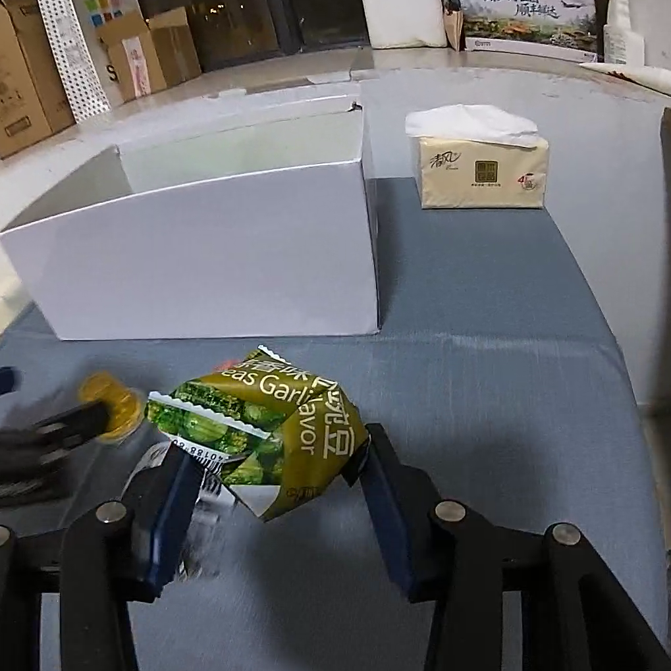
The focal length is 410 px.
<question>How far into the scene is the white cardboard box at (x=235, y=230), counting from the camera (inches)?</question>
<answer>8.9 in</answer>
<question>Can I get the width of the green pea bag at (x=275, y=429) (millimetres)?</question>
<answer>46 mm</answer>
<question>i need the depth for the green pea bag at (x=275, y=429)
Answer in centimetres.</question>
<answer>10.7 cm</answer>
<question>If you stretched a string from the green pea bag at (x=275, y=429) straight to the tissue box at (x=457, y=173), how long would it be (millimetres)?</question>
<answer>337 mm</answer>
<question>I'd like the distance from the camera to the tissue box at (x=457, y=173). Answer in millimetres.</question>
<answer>338 mm</answer>
